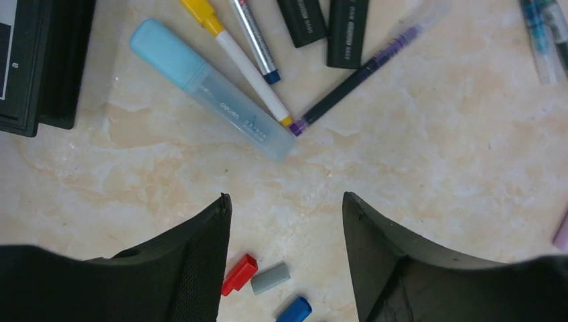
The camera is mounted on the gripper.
[request] Find the distance between the purple pen at (362, 70) and the camera. Give it in centimeters. Leave out the unit.
[reply] 20.1
[request] What's the depth to the yellow-capped white pen at (234, 47)? Give it in centimeters. Leave out the unit.
[reply] 18.2
[request] For pixel (538, 182) and the light blue highlighter at (207, 88), which is farther from the camera?
[reply] pixel (538, 182)
[request] What depth would a depth sensor at the camera report for pixel (395, 35)? Give it in centimeters. Leave out the unit.
[reply] 20.8
[request] Is pixel (133, 104) located more distant from the camera compared to pixel (400, 206)? (yes/no)
[reply] No.
[request] Taking depth into account, what's the distance between the light blue highlighter at (207, 88) and the purple pen at (362, 70)? Give it in centimeters. Leave out the unit.
[reply] 10.5
[request] Given 12 centimetres, is pixel (3, 170) nearer the camera than that? (yes/no)
[reply] No.
